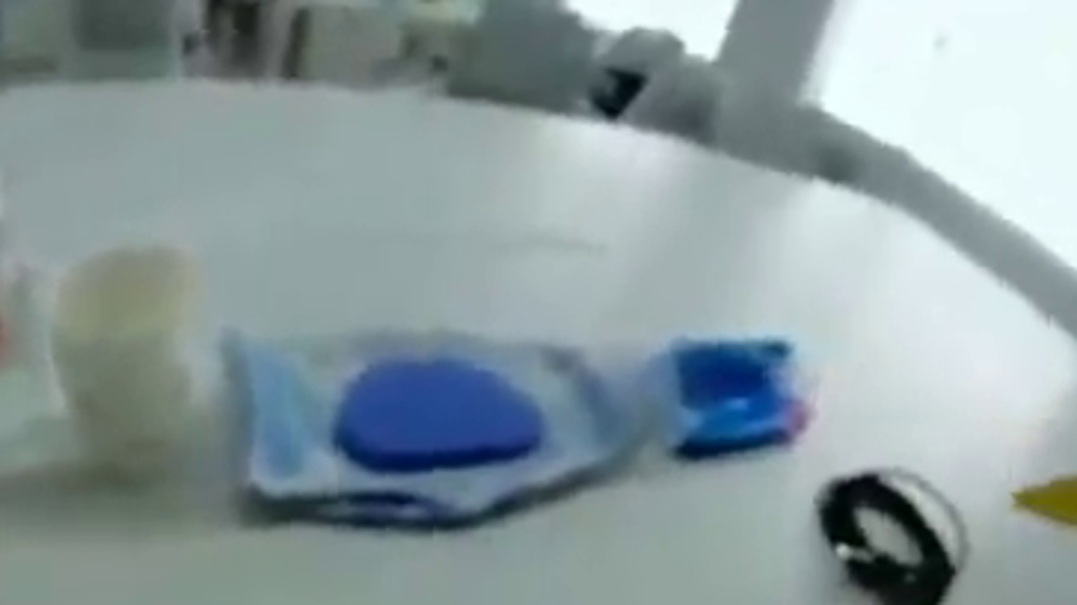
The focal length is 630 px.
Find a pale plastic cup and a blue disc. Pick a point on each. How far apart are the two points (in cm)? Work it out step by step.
Pale plastic cup: at (120, 306), depth ≈ 22.0 cm
Blue disc: at (410, 416), depth ≈ 31.0 cm
Gap across the image ≈ 11.9 cm
Depth gap = 31.0 - 22.0 = 9.0 cm
Distance = √(gap across the image² + depth gap²) = √(11.9² + 9.0²) = 14.9 cm
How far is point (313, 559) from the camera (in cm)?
24.4
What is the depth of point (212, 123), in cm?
66.0
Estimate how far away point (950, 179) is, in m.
1.877
